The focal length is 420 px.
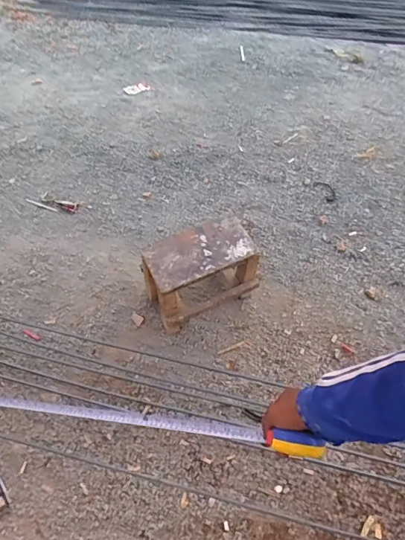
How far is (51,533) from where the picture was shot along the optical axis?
1.083 metres

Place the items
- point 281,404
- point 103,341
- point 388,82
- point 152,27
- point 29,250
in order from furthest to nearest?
1. point 152,27
2. point 388,82
3. point 29,250
4. point 103,341
5. point 281,404

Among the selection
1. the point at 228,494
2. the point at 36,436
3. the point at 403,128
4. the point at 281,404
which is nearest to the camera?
the point at 281,404

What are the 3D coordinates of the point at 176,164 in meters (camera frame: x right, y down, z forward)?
(-0.117, -0.468, 1.846)

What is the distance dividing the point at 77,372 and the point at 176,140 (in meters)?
1.133

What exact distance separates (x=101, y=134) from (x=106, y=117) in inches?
4.35

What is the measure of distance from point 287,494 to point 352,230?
0.959m

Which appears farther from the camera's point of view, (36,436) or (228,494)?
(36,436)

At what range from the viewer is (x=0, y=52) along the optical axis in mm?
2410

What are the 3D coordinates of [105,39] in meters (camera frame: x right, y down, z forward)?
(-0.549, -1.301, 2.365)

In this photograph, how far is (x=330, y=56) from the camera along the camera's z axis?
2263 mm

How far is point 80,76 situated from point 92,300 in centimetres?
141.1

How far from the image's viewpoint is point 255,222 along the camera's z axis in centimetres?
163.4

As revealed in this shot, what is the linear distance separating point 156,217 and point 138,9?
1.571 metres

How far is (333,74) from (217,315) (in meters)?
1.532

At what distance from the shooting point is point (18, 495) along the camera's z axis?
1144 millimetres

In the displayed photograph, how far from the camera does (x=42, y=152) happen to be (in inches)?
77.34

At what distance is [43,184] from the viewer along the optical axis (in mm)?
1833

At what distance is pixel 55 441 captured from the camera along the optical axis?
121.0 centimetres

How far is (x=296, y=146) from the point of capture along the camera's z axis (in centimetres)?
188.9

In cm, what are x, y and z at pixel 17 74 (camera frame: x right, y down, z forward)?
(-102.2, -108.3, 231.3)

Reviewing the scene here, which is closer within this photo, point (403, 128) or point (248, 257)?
point (248, 257)

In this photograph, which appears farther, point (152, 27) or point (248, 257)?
point (152, 27)
